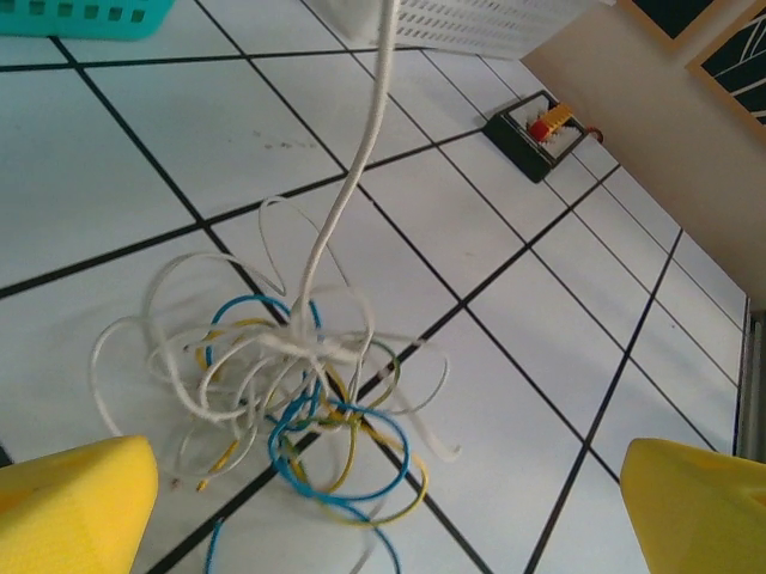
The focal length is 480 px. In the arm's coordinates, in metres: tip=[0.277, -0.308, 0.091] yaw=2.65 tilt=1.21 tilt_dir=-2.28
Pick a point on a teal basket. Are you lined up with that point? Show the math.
Teal basket: at (30, 23)
Going straight down, the gripper lands at: (255, 541)
Offset right in the picture ~ -0.140 m
Offset up in the picture ~ 0.185 m
Picture right, in the arm's axes = (cos(yaw), sin(yaw)) = (cos(2.65), sin(2.65)) = (-0.882, 0.472)
Picture up, in the arm's axes = (-sin(yaw), cos(yaw)) = (-0.472, -0.882)
Move = offset right * picture right + offset up * picture up = -0.140 * (-0.882, 0.472) + 0.185 * (-0.472, -0.882) = (0.036, -0.229) m
Goal = tip + move = (0.277, -0.308) + (0.036, -0.229) = (0.313, -0.537) m
Distance to move = sqrt(0.036**2 + (-0.229)**2) = 0.232 m
Lined up (within 0.02 m)? 0.232 >= 0.02, so no
